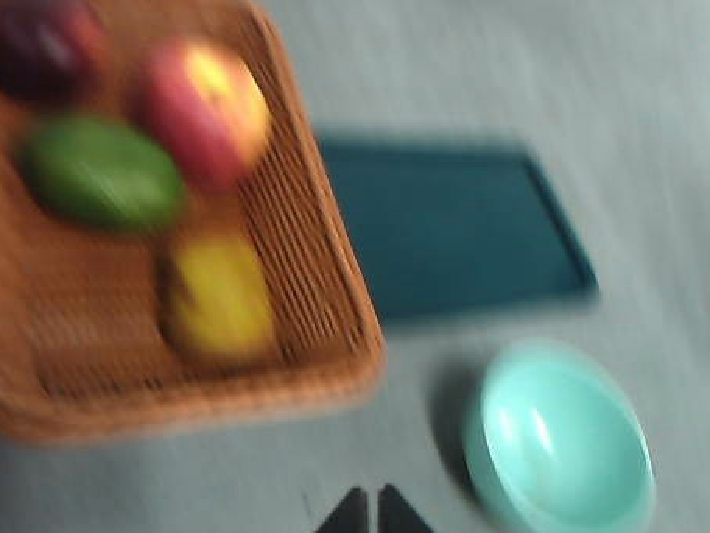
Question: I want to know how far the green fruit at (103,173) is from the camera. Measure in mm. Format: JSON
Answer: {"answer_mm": 359}

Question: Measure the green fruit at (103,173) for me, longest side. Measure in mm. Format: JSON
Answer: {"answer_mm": 87}

